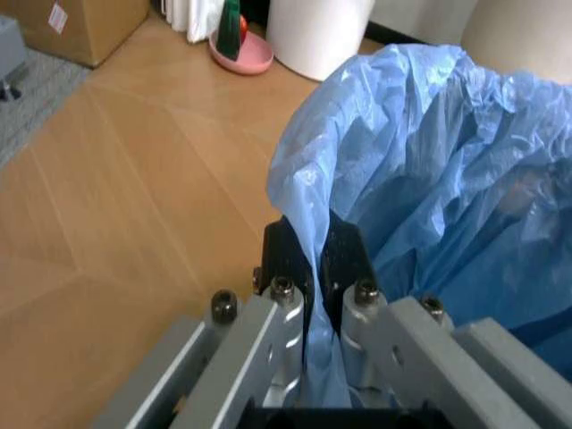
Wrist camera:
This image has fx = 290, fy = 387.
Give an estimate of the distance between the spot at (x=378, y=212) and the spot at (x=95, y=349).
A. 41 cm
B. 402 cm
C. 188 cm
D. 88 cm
A
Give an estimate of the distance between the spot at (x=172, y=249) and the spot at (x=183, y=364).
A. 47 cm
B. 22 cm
A
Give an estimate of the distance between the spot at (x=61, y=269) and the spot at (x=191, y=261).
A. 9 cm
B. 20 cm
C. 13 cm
B
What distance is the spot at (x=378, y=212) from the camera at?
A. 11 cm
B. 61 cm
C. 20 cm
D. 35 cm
C
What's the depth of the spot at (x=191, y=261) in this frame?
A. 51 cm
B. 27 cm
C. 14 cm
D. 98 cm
A
